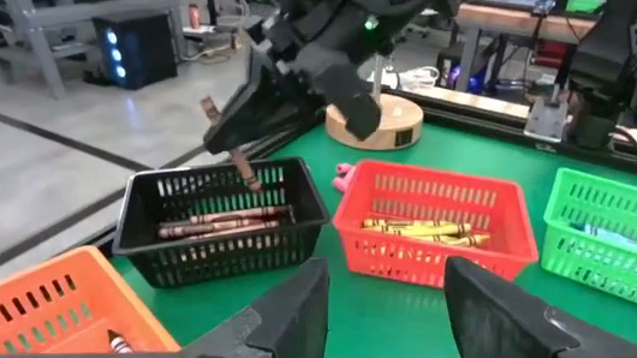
Along the tool's pointing axis, how far past the tip is the red basket located at (430,222)?

25.4 cm

Which way, up or down in its own camera frame, should the end effector shift to point directly at the orange basket located at (46,306)?

Down

Where does the red basket located at (430,222) sit laterally compared with the fingertips?

Right: 6.6 cm

Is the black basket located at (222,222) positioned to the left or right of the gripper in this frame?

Left

